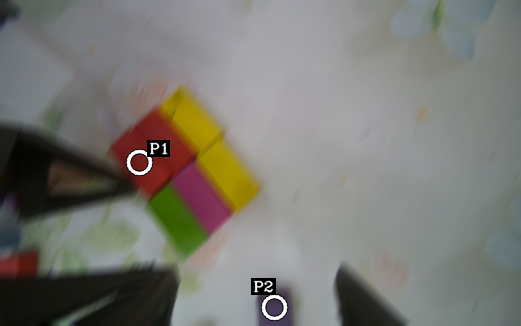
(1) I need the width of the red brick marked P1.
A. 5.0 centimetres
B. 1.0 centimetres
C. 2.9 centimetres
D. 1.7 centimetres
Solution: C. 2.9 centimetres
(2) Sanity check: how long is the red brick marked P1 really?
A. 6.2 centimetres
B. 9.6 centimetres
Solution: A. 6.2 centimetres
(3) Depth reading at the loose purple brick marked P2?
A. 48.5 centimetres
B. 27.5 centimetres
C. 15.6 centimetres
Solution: C. 15.6 centimetres
